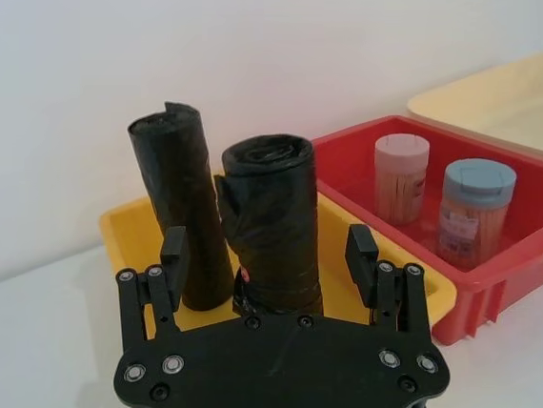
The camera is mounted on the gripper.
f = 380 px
Depth reading at the spot at (x=425, y=193)? Report lengths in cm.
around 42.5 cm
How far off is the spot at (x=529, y=46) from whoever took this picture? Report lengths in cm.
around 66.5 cm
Depth estimate for the spot at (x=223, y=114), please. Report lengths in cm.
around 43.7 cm
At what distance from the camera does the spot at (x=33, y=60) appear? Report lengths in cm.
around 33.1 cm
20 cm: is the spot at (x=27, y=278) farther than that from the camera? Return a boolean.
true
Distance of the spot at (x=532, y=271) from the lens? Report lengths in cm.
around 27.4 cm
